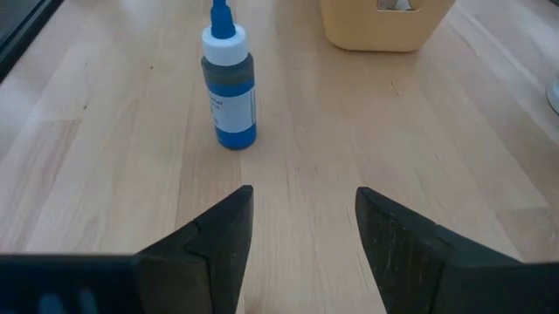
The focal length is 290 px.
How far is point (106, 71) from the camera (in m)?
0.290
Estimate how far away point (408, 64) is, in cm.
31.8
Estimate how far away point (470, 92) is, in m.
0.292
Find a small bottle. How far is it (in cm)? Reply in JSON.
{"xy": [228, 62], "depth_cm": 17.8}
